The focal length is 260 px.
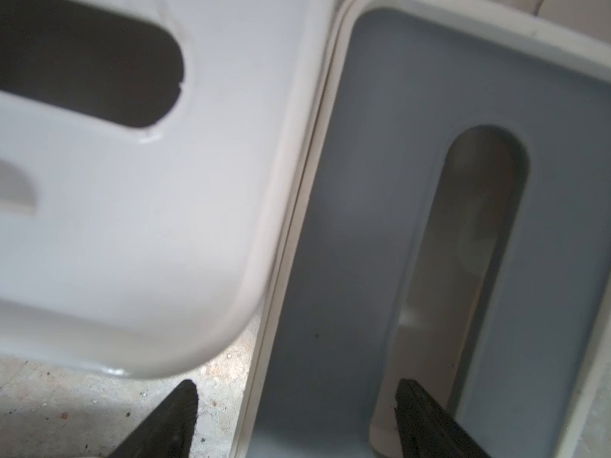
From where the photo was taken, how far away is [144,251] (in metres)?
0.064

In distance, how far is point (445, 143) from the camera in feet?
0.299

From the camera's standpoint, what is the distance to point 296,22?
0.064 meters

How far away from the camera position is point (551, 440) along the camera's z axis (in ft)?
0.318

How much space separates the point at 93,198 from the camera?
6.3cm

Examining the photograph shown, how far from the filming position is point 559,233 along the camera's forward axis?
0.096 metres

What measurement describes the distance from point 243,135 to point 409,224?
2.39 inches

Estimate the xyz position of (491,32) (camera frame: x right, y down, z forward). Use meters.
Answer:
(0.059, -0.058, 0.089)

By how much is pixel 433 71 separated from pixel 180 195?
8.7cm

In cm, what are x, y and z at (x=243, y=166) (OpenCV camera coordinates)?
(-1.5, -1.4, 6.5)

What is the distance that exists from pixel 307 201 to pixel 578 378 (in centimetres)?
11.8

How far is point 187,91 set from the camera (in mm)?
65

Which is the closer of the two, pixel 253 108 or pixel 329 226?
pixel 253 108

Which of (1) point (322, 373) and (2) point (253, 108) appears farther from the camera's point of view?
(1) point (322, 373)

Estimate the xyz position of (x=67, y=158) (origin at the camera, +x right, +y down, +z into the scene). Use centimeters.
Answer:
(-5.8, -1.6, 6.2)

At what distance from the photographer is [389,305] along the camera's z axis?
0.091 metres

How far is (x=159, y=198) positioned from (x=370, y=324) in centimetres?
7.5

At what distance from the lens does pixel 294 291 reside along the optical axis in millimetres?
89

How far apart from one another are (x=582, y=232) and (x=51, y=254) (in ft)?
0.540

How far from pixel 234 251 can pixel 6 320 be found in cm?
5.7

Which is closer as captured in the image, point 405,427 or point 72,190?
point 72,190
